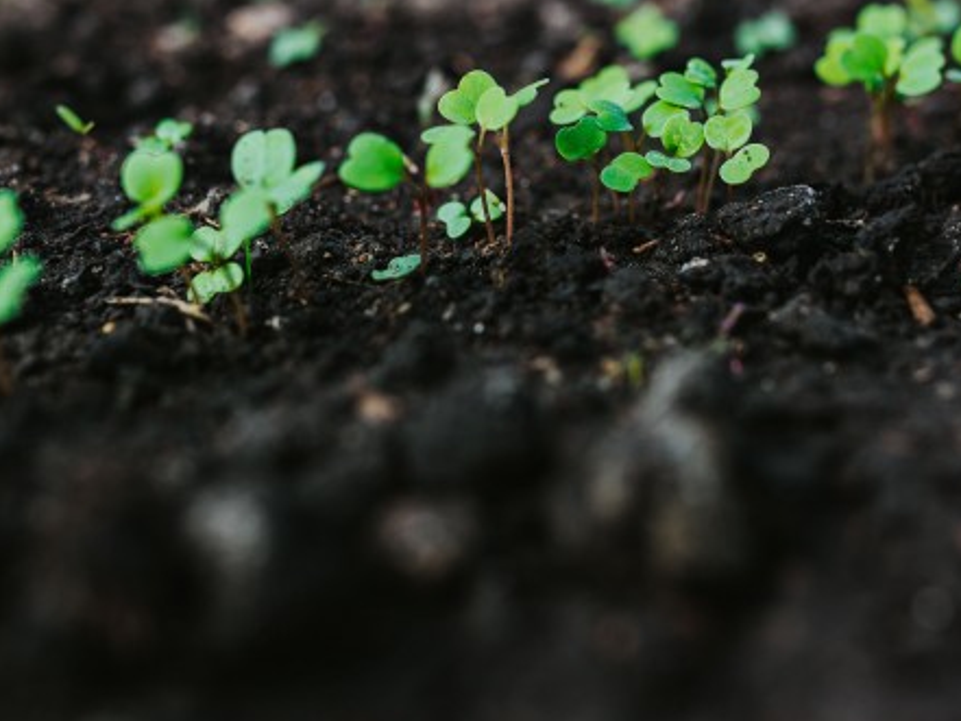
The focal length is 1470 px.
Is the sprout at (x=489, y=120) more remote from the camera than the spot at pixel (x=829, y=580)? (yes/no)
yes

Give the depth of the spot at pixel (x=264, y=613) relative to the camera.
The camera is 8.0 in from the spot at pixel (x=264, y=613).

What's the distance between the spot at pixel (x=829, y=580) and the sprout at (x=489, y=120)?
Just about 4.0 in.

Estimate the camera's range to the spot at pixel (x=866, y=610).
The spot at pixel (x=866, y=610) sits about 8.2 in away.

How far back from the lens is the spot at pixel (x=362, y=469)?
Roughly 8.9 in from the viewpoint.

